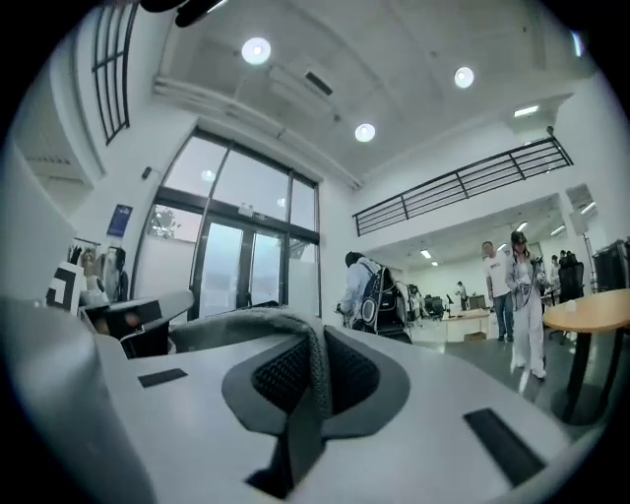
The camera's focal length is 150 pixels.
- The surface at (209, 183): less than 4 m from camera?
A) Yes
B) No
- A
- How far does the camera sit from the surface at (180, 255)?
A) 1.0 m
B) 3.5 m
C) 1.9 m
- C
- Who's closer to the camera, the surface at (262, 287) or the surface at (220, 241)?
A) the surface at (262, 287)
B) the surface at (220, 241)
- B
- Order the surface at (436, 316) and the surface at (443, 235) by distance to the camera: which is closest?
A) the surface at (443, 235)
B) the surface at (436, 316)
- A
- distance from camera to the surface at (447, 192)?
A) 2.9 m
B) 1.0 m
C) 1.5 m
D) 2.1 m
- A
